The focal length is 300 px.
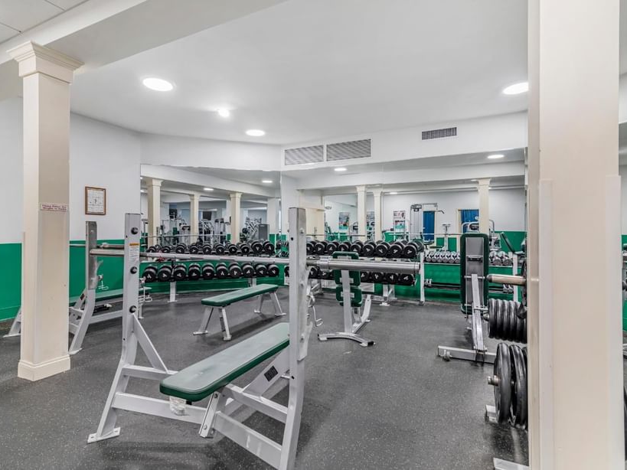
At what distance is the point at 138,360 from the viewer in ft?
7.87

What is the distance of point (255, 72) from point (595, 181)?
2.72 metres

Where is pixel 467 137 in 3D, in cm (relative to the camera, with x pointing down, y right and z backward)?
(-128, 201, -389)

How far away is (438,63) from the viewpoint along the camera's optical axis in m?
2.58

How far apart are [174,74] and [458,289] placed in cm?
428

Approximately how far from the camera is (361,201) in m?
5.18

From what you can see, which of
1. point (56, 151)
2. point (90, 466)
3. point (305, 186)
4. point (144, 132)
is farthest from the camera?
point (305, 186)

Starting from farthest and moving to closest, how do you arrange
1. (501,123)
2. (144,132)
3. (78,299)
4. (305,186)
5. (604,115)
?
(305,186)
(144,132)
(501,123)
(78,299)
(604,115)

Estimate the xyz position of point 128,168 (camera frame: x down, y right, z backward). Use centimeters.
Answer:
(-98, -274, -433)

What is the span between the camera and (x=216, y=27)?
2.11 meters

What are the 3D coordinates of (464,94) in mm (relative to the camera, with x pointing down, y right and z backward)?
(-1495, 1603, -3165)

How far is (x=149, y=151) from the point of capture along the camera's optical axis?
455 cm

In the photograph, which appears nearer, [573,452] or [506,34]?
[573,452]

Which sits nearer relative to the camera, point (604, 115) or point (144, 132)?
point (604, 115)

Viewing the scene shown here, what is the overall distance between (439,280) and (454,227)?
262cm

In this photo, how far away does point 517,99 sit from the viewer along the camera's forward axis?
10.8 feet

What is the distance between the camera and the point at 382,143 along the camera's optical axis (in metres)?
4.36

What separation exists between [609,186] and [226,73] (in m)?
2.89

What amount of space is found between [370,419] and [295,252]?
3.65 feet

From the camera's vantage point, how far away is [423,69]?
266 cm

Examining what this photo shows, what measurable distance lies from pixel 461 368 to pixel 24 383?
3.11 meters

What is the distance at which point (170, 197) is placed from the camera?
5293 mm

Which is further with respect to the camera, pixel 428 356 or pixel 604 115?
pixel 428 356
